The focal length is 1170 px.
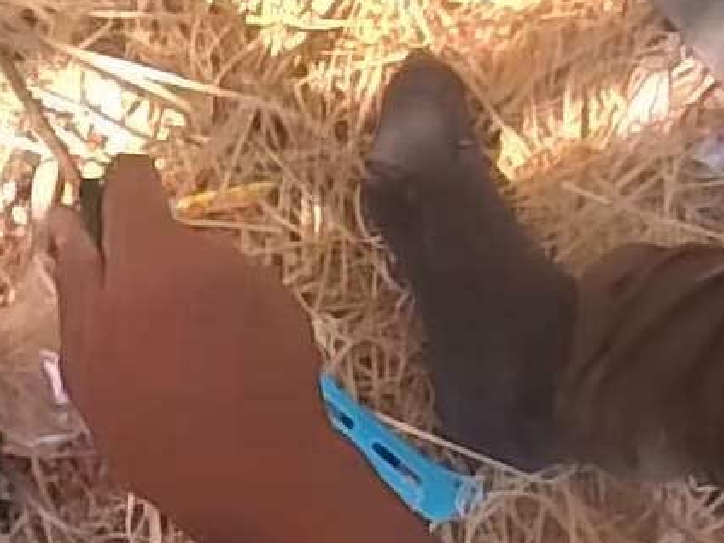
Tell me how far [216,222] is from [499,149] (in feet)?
0.583

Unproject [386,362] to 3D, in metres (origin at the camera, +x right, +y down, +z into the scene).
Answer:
(0.015, 0.053, 0.687)

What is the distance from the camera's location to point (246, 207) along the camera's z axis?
2.195 feet

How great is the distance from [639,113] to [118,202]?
15.59 inches

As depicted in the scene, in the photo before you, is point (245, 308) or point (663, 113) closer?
point (245, 308)

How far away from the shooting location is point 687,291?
50.6 cm

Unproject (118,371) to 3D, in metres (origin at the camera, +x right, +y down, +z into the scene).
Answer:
(-0.082, 0.033, 0.395)

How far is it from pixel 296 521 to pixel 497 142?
38.0 centimetres

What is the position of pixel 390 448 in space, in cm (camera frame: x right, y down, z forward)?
(1.6, 10.0, 66.6)

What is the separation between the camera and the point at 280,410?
387 millimetres

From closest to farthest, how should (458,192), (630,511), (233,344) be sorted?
(233,344) < (458,192) < (630,511)

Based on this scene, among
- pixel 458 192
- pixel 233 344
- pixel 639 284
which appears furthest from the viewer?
pixel 458 192

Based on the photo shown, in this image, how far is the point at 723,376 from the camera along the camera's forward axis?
46.7 cm

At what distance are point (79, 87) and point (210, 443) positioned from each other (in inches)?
13.66

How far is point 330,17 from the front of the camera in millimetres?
668

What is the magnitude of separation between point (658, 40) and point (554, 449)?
26.4 cm

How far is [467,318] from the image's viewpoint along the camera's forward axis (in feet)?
2.048

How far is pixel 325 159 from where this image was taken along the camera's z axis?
681 mm

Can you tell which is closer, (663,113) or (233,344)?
(233,344)

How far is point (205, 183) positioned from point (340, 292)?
10.1cm

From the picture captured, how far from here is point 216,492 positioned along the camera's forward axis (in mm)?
378

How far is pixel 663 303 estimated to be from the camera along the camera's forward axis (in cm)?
51.6
